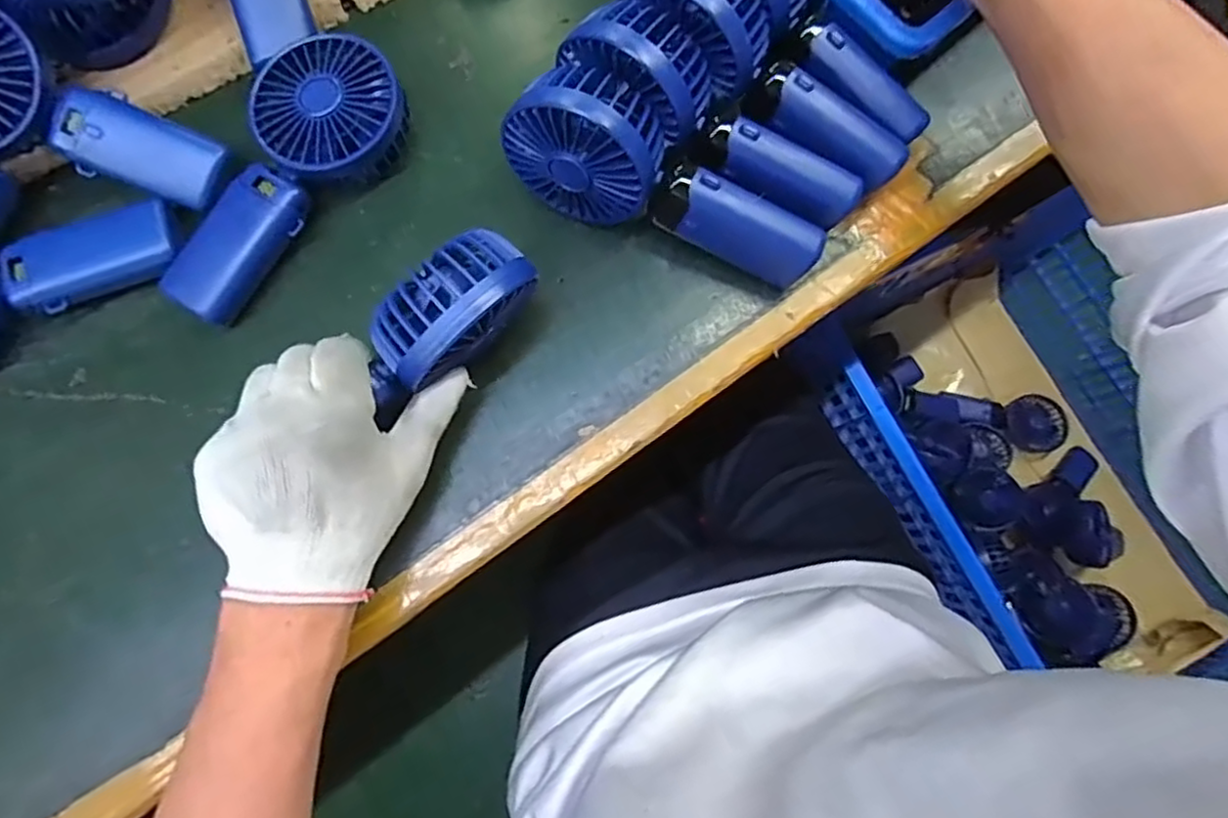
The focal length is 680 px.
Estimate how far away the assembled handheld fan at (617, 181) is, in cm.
38.7
